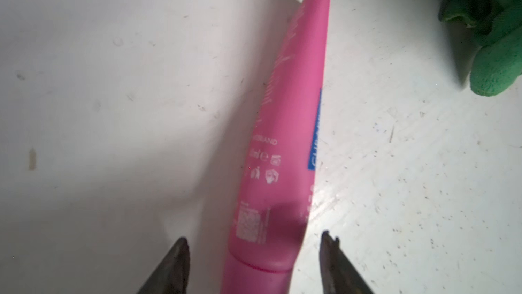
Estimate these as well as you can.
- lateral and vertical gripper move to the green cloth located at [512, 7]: right 16.4 cm; up 7.7 cm
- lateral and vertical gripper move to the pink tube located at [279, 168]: right 1.1 cm; up 2.6 cm
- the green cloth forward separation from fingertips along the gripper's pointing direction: 9.8 cm
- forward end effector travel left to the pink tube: 1.3 cm
